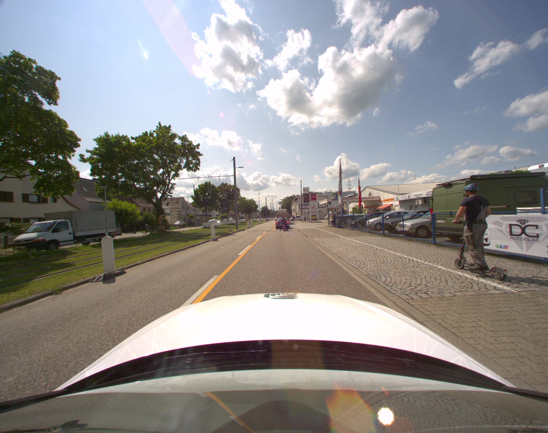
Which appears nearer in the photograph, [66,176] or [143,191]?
[66,176]

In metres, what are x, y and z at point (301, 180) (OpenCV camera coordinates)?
(6.37, -9.13, 55.04)

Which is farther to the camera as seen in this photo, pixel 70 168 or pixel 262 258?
pixel 70 168

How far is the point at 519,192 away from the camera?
301 inches

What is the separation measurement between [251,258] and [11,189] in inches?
1250

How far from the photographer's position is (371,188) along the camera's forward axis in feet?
166

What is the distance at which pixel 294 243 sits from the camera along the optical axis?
11636 millimetres

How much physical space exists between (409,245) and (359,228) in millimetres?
7788

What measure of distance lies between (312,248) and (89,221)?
17.9 m

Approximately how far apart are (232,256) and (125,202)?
135 ft

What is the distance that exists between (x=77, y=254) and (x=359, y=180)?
27269 mm

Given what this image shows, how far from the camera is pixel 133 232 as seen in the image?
36556mm

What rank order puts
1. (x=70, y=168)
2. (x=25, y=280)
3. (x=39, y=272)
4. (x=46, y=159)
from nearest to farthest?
(x=25, y=280)
(x=39, y=272)
(x=46, y=159)
(x=70, y=168)

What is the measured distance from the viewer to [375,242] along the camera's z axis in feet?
32.2

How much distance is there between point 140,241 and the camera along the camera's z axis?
1756 cm

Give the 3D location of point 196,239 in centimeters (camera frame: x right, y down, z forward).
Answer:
(-648, 193, 1629)

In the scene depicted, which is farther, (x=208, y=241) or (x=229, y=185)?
(x=229, y=185)

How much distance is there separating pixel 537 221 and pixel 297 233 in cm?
1437

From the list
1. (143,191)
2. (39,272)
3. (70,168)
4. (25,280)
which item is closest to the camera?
(25,280)

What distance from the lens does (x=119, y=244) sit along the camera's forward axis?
15998 mm

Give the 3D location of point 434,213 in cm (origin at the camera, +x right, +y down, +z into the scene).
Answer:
(723, -10, 945)

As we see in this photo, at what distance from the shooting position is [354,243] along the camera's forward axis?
10.1 m

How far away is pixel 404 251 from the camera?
7.35m
